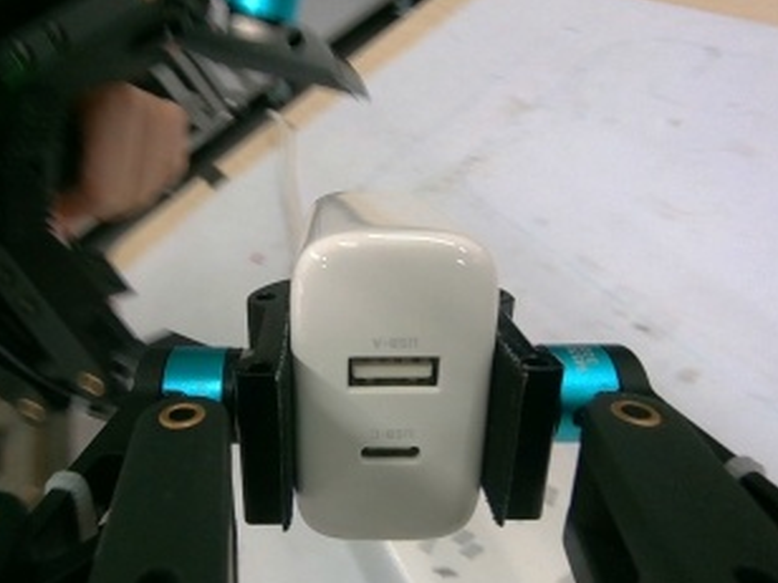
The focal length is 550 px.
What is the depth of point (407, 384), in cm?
8.4
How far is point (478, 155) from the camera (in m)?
0.402
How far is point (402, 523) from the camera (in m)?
0.090
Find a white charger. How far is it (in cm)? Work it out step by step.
Pixel: (395, 301)
Endpoints: (294, 365), (488, 365)
Size in pixels = 488 − 294 = 194 px
Actual size ≈ 3.0 cm
Depth = focal length × actual size / size in pixels = 550 × 3.0 / 194 = 8.5 cm
